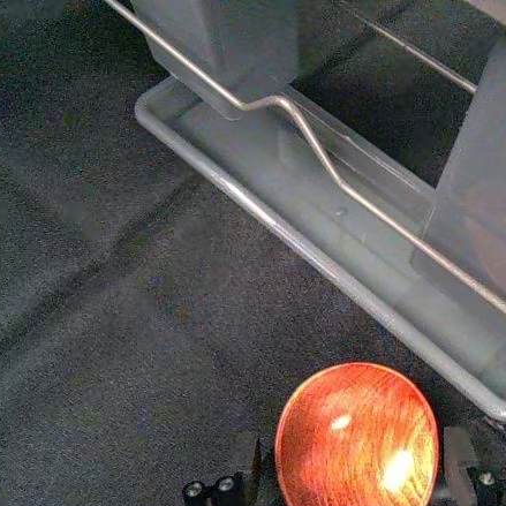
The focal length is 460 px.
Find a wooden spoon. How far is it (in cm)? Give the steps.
Pixel: (356, 443)
Edges: (273, 454), (439, 447)
Apparent size = sqrt((439 - 273)^2 + (454 - 447)^2) = 166 px
True size ≈ 6.2 cm
Distance from the camera = focal length * true size / apparent size = 460 * 6.2 / 166 = 17.2 cm
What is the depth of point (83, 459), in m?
0.183
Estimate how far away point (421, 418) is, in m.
0.170
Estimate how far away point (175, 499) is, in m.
0.179
